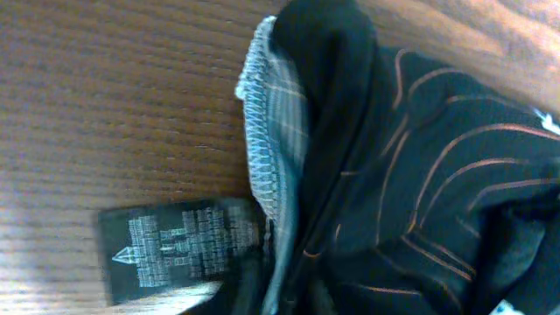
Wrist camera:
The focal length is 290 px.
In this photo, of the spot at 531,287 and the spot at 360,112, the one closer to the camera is the spot at 360,112.
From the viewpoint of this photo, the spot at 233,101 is 9.0 cm away.
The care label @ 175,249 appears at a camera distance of 9.1 cm.
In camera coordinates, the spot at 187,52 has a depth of 8.4 cm.
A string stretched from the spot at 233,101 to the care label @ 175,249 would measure 5.1 cm.
